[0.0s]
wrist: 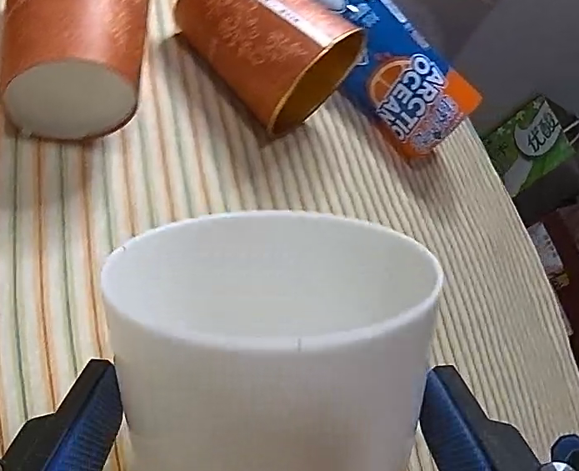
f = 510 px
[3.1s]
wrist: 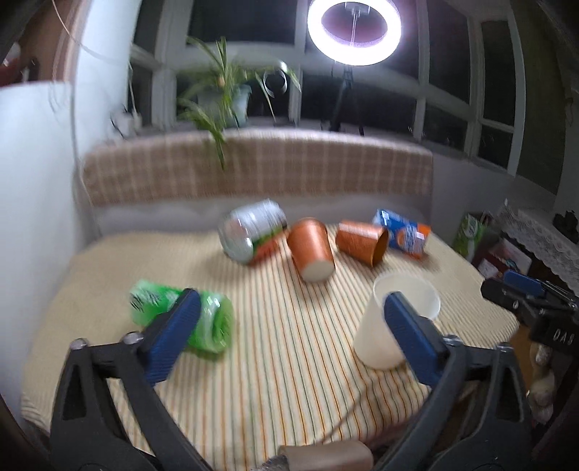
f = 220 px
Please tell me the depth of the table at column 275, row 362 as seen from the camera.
around 0.213 m
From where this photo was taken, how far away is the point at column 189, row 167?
around 0.416 m
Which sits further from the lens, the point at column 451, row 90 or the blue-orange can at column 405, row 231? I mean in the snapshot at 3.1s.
the point at column 451, row 90
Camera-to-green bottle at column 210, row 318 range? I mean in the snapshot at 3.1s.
around 0.189 m
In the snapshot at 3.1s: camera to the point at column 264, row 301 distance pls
around 0.295 m
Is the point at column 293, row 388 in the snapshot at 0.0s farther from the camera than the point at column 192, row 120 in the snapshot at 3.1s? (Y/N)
N
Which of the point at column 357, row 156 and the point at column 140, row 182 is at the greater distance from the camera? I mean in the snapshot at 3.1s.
the point at column 357, row 156
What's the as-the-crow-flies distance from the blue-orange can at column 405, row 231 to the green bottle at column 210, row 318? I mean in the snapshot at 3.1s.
around 0.375 m
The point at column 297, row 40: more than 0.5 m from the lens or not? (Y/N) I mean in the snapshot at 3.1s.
Y
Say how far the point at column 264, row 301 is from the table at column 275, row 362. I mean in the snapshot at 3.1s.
around 0.096 m
